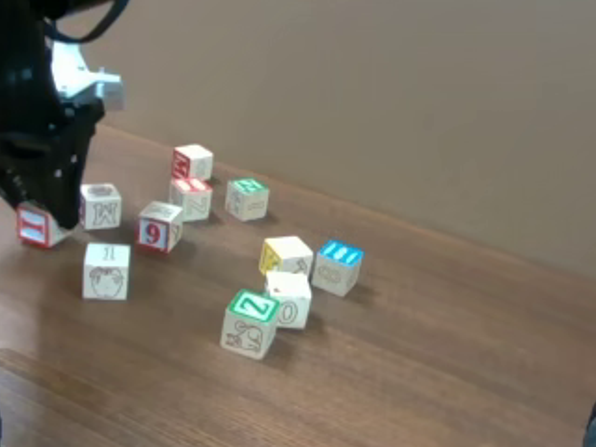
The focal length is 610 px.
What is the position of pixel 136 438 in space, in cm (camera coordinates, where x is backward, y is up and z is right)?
(-32.2, -11.4, -8.5)

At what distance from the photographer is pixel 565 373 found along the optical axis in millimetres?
446

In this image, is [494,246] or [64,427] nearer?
[64,427]

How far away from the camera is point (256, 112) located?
66.1 cm

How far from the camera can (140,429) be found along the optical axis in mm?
327

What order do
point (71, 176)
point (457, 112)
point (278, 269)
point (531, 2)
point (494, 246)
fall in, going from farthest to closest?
point (494, 246), point (457, 112), point (531, 2), point (278, 269), point (71, 176)

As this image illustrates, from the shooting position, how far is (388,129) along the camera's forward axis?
0.61m

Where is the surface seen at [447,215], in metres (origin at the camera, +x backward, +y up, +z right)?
(-0.628, 0.009, 0.155)

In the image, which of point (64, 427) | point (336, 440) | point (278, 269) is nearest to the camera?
point (64, 427)

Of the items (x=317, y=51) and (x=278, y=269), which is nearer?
(x=278, y=269)

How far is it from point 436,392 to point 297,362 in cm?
9.4

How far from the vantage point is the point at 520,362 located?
44.8 cm

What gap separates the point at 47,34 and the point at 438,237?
40.8cm

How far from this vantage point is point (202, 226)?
0.55 m

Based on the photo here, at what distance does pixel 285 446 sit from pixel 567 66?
41.2 centimetres

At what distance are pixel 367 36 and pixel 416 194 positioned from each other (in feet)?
0.55

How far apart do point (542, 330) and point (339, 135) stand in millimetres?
277

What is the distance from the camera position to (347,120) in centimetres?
62.7

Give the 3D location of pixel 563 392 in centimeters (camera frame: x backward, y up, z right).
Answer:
(-42.5, -11.7, 18.5)

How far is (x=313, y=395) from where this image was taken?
0.38 metres

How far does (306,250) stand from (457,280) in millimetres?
153

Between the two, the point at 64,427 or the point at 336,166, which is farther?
the point at 336,166

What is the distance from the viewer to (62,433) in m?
0.32
